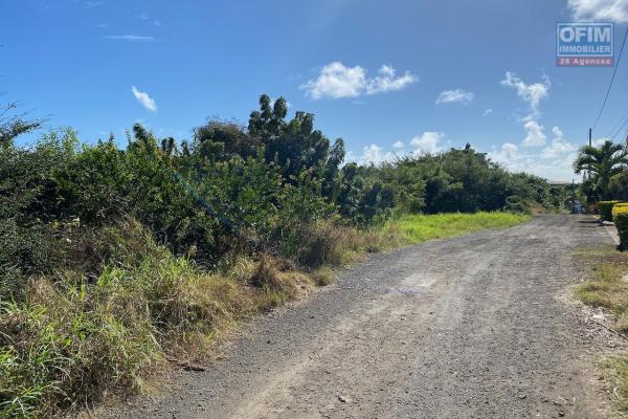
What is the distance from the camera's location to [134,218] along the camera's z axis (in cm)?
631

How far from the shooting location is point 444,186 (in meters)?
28.4

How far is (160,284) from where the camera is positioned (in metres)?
5.12

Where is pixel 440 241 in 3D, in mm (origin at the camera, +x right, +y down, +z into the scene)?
(4429, 1121, 15000)

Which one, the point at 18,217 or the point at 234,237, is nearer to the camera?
the point at 18,217

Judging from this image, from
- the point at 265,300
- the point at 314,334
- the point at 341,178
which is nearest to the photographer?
the point at 314,334

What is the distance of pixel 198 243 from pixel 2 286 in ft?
10.5

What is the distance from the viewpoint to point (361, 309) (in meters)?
6.37

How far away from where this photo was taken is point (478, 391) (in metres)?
3.73

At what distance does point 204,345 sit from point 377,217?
33.6 ft

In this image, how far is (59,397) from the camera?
138 inches

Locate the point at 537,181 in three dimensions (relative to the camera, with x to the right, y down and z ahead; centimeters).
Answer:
(2768, -344, 5291)

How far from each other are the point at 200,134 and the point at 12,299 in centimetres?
1015

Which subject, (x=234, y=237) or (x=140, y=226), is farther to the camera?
(x=234, y=237)

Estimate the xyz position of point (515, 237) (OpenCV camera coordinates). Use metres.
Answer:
(7.66, 1.05, 16.23)

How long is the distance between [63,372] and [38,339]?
0.38 metres

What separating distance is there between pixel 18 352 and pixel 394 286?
18.9 feet

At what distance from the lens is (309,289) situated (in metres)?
7.55

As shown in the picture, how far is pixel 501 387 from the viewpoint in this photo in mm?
3797

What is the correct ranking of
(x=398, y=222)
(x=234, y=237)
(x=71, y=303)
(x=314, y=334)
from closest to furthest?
(x=71, y=303)
(x=314, y=334)
(x=234, y=237)
(x=398, y=222)

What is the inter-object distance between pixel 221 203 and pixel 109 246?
2.12 m

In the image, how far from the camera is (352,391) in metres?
3.81
